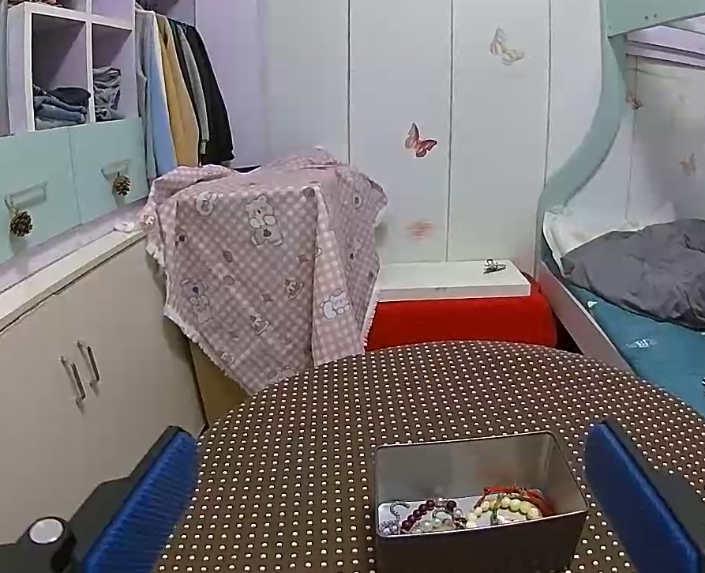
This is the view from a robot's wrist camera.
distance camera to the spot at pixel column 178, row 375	4ft.
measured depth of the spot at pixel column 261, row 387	4ft.
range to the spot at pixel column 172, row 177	4ft.
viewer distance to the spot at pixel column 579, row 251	5ft.
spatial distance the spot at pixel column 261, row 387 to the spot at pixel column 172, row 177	2ft.
